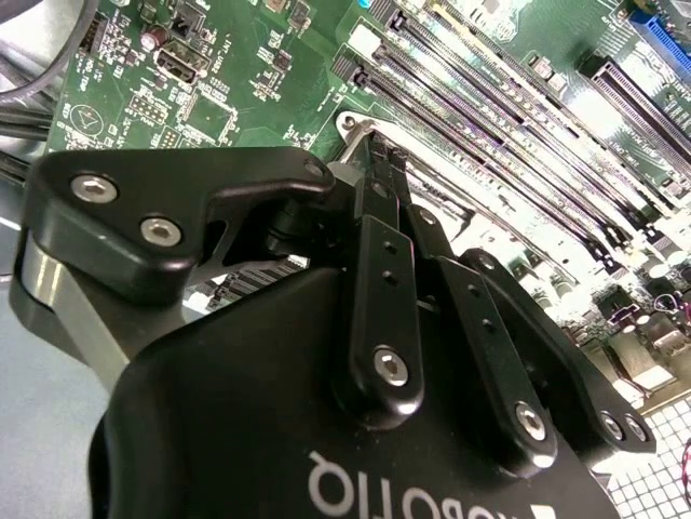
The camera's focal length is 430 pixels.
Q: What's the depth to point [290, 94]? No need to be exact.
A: 6 inches.
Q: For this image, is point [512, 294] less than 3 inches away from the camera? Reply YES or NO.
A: NO.
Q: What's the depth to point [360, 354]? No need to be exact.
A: 3 inches.
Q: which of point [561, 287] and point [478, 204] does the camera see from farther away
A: Point [561, 287].
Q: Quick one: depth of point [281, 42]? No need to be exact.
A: 6 inches.
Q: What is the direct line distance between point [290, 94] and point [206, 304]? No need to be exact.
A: 4 inches.
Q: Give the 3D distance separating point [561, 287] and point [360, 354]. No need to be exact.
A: 7 inches.
